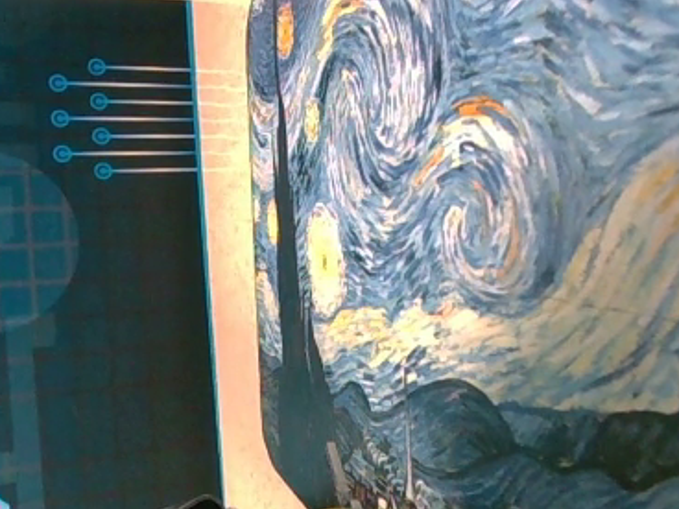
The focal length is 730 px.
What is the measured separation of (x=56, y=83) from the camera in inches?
29.40

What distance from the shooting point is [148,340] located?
757 millimetres

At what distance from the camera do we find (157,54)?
2.569ft

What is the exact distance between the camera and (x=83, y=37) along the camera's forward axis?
759 millimetres

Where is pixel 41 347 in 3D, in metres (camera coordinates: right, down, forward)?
(-0.297, 0.093, 0.722)

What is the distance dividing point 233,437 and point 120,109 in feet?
1.203

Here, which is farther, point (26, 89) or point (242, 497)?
point (26, 89)

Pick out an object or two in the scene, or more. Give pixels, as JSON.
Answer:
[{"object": "key", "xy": [336, 467]}]

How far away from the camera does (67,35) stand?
2.472 ft

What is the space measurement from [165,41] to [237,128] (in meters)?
0.294

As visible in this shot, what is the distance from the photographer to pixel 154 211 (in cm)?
77.0

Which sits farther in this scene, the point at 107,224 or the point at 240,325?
the point at 107,224

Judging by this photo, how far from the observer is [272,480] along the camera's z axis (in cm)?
50.6

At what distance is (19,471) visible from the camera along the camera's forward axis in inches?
27.78

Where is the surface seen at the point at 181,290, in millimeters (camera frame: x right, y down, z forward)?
(-167, 39, 772)

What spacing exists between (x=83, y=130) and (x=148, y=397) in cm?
28.4

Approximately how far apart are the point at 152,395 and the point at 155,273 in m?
0.127
